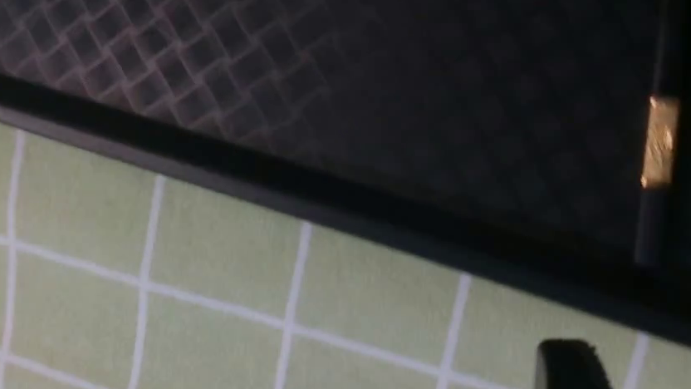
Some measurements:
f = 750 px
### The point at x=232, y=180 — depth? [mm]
223 mm, roughly.

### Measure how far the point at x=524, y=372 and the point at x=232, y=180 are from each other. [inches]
About 4.0 in apart.

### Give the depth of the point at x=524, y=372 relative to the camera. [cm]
Its depth is about 21.3 cm.

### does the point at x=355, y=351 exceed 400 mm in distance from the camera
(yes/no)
no

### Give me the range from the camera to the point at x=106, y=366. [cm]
About 26.0 cm.

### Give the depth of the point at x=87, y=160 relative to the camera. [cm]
Around 25.1 cm.

